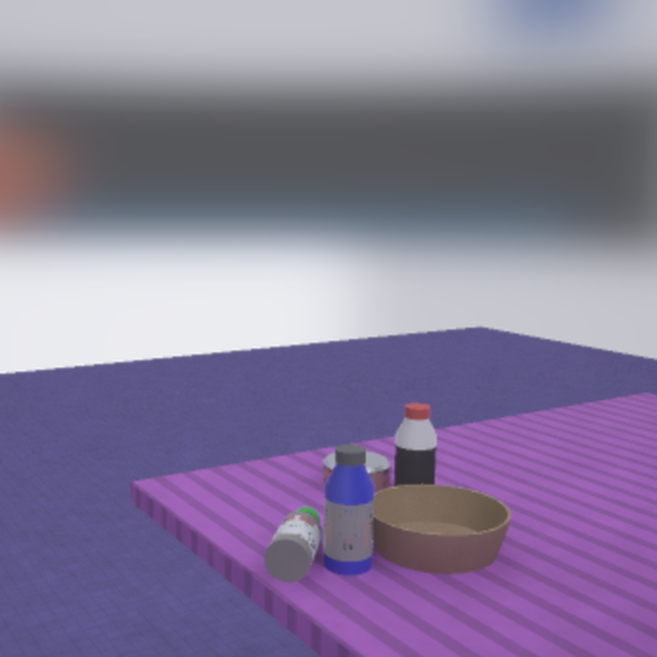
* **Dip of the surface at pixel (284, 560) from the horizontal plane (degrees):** 90
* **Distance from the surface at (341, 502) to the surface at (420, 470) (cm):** 22.5
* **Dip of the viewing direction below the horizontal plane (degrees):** 9
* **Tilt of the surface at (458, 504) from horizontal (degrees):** 76
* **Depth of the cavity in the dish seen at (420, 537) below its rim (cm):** 4.0
